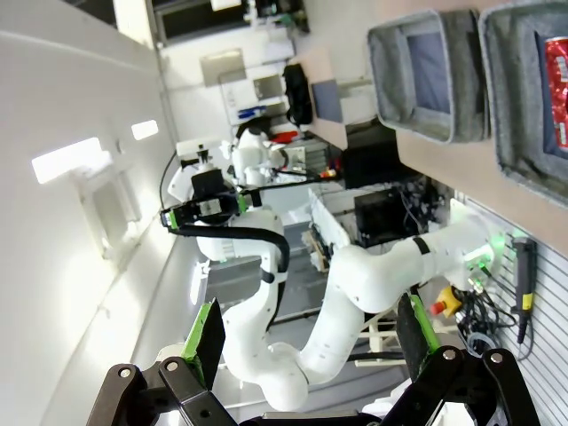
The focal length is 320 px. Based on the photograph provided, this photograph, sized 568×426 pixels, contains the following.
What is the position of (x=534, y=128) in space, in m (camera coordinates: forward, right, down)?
(0.329, 0.344, -0.128)

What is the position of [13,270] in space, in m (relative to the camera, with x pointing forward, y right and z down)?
(1.288, -1.401, 0.250)

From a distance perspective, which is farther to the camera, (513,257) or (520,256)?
(513,257)

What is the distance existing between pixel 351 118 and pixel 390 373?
2.496 meters

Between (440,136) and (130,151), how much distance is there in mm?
3608

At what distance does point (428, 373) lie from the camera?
0.086 metres

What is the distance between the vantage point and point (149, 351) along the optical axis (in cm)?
254.7

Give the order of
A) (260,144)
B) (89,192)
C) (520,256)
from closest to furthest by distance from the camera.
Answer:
(520,256) → (260,144) → (89,192)

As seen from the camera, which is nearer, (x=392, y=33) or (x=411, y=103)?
(x=392, y=33)

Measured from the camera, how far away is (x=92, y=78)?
266.8cm

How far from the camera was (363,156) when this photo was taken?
1748 mm

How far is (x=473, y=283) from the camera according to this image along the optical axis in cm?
71.1

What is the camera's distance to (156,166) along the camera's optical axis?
4.259 m

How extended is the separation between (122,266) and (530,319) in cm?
280.0

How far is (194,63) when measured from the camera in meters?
5.293

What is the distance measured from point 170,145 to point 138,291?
3.253m

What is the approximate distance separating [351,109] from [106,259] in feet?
7.503

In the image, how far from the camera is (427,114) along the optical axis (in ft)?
2.021

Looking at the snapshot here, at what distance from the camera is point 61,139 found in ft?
6.586

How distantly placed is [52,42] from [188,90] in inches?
144.70

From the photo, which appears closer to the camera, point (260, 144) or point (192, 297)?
point (260, 144)

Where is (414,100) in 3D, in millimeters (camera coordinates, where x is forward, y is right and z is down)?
(648, 298, -271)

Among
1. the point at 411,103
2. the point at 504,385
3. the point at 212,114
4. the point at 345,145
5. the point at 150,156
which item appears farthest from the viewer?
the point at 212,114
